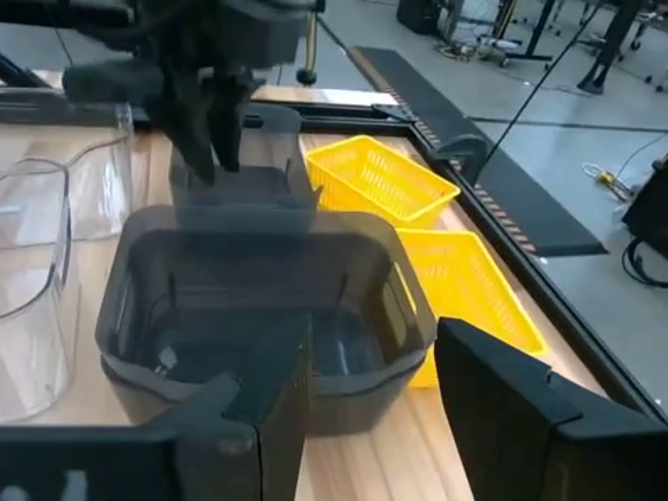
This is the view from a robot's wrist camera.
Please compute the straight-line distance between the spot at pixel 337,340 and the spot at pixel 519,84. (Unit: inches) Around 169.6 inches.
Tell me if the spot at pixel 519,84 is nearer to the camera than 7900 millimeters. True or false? True.
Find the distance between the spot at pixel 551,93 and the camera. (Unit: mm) The camera is 3966 millimeters from the spot at pixel 551,93.
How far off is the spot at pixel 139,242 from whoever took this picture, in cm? It's roughly 32.2 centimeters from the lens.
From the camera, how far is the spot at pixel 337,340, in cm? That's 37.5 centimeters.
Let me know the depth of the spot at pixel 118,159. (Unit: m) About 0.547 meters.
